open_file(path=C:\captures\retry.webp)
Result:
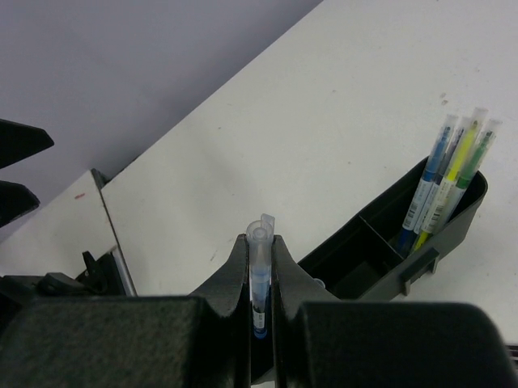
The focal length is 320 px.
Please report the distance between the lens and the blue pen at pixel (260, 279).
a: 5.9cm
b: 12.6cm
b: 12.6cm
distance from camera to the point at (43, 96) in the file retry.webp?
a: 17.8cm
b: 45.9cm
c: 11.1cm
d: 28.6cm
b: 45.9cm
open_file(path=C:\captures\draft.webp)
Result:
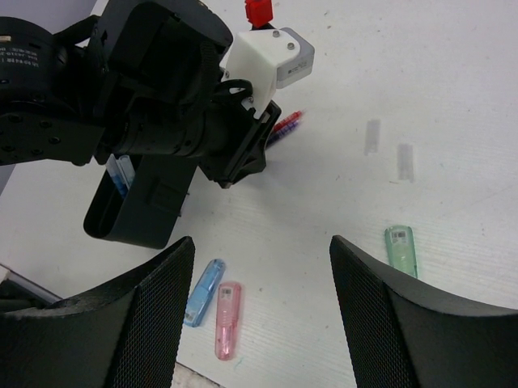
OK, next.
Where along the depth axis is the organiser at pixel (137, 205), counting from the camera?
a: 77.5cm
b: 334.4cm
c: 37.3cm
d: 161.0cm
c: 37.3cm
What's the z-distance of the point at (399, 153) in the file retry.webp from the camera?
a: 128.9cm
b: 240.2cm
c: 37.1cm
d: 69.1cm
c: 37.1cm
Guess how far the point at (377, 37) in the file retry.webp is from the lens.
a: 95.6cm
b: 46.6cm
b: 46.6cm
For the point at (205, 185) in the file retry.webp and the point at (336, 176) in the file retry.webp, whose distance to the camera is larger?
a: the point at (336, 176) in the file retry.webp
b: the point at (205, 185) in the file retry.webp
b: the point at (205, 185) in the file retry.webp
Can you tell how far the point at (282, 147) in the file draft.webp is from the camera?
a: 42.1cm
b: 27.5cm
a: 42.1cm
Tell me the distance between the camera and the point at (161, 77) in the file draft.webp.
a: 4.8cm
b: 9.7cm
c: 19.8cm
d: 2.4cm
c: 19.8cm
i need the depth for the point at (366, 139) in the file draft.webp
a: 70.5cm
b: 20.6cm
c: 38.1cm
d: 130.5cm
c: 38.1cm
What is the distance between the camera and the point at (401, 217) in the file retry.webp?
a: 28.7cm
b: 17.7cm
a: 28.7cm
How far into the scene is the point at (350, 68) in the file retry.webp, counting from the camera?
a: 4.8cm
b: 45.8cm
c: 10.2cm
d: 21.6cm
b: 45.8cm
